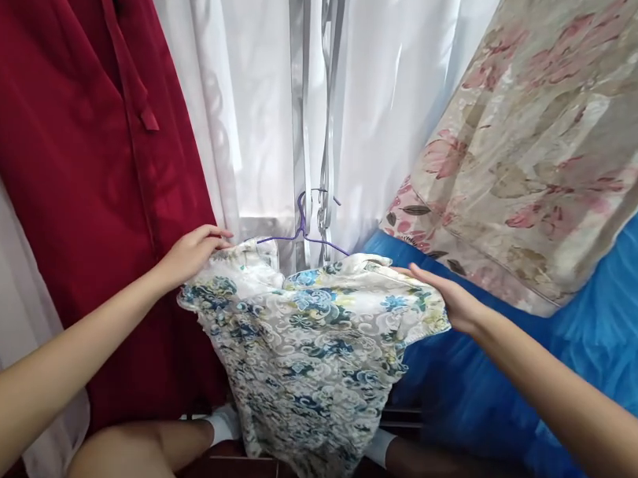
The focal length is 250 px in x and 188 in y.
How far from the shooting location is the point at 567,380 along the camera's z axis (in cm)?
26.6

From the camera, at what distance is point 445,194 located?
0.512 metres

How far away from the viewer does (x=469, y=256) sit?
16.83 inches

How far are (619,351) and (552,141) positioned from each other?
337mm

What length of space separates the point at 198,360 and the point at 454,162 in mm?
864

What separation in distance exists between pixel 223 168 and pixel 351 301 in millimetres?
486

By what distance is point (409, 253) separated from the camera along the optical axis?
0.573 metres

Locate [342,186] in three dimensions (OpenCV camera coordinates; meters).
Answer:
(0.060, -0.178, 0.641)

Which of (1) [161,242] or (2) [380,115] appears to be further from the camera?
(2) [380,115]

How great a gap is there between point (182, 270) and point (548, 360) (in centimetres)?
43.3

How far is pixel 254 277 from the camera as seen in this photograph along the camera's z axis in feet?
1.262

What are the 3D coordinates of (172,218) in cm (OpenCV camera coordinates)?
(-27.5, -5.2, 46.0)

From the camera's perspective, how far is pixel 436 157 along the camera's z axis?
51.8 centimetres

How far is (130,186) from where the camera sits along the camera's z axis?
0.383 metres

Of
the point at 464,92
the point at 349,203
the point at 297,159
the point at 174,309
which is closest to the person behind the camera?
the point at 297,159

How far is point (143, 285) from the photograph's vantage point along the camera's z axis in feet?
0.910

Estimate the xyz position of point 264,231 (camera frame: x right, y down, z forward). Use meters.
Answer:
(-0.162, -0.029, 0.735)

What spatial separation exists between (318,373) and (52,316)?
418 mm

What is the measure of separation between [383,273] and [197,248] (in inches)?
10.10

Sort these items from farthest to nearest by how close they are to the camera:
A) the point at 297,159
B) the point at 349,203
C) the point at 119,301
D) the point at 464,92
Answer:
1. the point at 349,203
2. the point at 464,92
3. the point at 297,159
4. the point at 119,301

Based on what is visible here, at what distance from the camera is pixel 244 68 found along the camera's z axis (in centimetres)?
55.1

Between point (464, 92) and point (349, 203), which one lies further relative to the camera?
point (349, 203)

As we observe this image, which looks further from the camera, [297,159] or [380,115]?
[380,115]
